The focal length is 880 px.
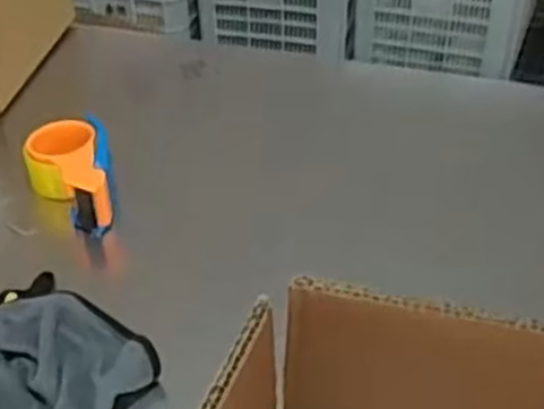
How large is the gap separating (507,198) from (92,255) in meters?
0.44

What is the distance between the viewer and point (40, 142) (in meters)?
0.97

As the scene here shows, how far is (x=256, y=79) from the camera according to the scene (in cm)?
119.3

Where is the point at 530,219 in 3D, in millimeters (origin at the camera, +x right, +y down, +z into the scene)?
(254, 16, 911)

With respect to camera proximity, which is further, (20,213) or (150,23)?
(150,23)

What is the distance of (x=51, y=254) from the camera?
1.07 meters

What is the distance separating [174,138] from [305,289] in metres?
0.81

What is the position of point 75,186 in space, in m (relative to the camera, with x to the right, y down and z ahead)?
(-0.205, -0.019, 0.910)

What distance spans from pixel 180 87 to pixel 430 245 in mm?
422

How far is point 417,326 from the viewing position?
35.7 centimetres

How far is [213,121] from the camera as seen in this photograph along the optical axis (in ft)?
3.81

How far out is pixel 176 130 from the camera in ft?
3.79

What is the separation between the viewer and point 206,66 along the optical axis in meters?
1.19

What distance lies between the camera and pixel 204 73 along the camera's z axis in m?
1.18

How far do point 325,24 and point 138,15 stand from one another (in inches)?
18.77

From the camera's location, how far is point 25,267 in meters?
1.05

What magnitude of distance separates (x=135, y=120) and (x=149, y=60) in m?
0.08

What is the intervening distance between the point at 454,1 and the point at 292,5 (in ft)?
1.21

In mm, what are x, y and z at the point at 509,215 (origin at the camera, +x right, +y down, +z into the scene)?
(235, 13, 917)

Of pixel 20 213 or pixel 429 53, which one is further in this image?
pixel 429 53
